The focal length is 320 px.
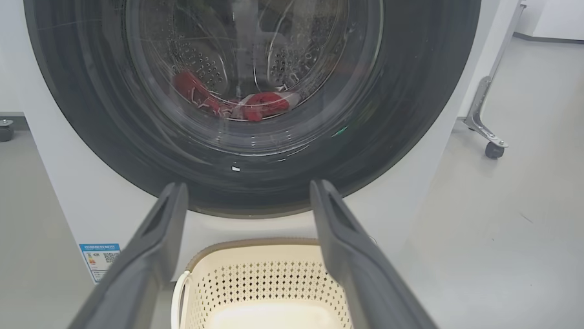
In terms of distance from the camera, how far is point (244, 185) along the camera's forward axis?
0.420 meters

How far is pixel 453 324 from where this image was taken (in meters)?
0.607

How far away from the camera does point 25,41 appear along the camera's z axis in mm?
284

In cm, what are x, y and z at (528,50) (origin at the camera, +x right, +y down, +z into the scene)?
(177.8, -86.5, 255.9)

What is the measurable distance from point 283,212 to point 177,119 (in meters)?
0.191

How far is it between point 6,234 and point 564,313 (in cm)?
110.4

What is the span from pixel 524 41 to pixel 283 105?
10.810 feet

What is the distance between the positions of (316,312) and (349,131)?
0.330 m

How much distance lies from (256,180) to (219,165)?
5.2cm

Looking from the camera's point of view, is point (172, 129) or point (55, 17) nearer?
point (55, 17)

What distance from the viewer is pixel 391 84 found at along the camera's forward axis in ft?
1.270

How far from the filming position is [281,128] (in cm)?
44.1

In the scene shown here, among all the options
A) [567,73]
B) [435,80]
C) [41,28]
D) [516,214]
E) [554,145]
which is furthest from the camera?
[567,73]

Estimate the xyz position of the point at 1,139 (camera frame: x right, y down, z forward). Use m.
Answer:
(-0.890, -0.068, 0.839)

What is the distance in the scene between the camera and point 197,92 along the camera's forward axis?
0.454 m

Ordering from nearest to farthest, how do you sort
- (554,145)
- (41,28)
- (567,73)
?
(41,28)
(554,145)
(567,73)

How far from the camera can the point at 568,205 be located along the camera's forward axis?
951 mm

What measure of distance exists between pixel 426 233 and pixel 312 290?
0.351 metres

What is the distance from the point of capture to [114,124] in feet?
1.136

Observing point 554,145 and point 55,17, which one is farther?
point 554,145

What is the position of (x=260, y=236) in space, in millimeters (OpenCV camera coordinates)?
(-54, 116, 528)

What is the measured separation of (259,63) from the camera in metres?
0.444

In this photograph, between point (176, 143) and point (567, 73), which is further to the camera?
point (567, 73)
